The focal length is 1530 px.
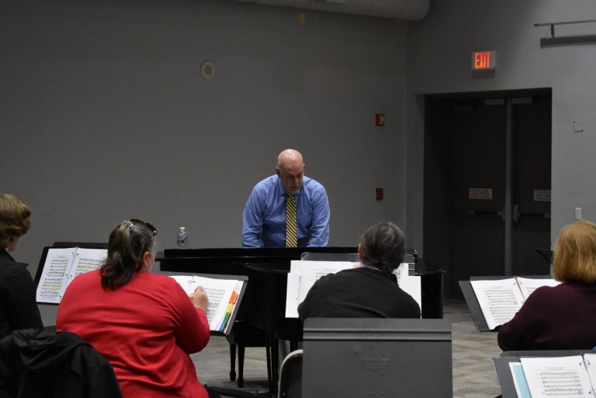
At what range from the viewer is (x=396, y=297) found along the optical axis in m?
5.67

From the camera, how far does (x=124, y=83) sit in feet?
42.9

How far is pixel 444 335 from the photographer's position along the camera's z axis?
17.0ft

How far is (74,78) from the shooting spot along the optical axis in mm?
12648

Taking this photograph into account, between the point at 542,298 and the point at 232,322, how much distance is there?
4.82 ft

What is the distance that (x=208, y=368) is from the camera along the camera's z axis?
11.3 metres

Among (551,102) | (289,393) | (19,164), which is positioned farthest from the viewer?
(551,102)

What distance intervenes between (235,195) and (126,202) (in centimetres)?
147

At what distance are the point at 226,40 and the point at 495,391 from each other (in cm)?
521

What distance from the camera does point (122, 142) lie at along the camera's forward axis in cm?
1309

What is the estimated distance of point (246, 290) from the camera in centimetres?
850

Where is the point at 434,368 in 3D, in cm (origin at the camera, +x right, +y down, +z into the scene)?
(46, 57, 518)

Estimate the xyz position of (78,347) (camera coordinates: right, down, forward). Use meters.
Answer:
(-0.71, 0.48, 4.95)

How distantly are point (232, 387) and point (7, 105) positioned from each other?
3.29m

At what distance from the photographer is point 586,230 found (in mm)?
5794

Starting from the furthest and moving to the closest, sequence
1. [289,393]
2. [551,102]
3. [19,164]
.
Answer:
[551,102] → [19,164] → [289,393]

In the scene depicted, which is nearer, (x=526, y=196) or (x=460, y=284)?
(x=460, y=284)

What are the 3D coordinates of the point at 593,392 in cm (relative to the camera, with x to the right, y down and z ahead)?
(101, 66, 524)

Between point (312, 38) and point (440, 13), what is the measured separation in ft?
5.16

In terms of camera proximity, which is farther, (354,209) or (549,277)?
(354,209)

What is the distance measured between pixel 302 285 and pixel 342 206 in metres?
8.37

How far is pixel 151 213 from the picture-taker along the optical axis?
1340 centimetres

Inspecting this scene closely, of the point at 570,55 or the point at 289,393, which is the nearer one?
the point at 289,393
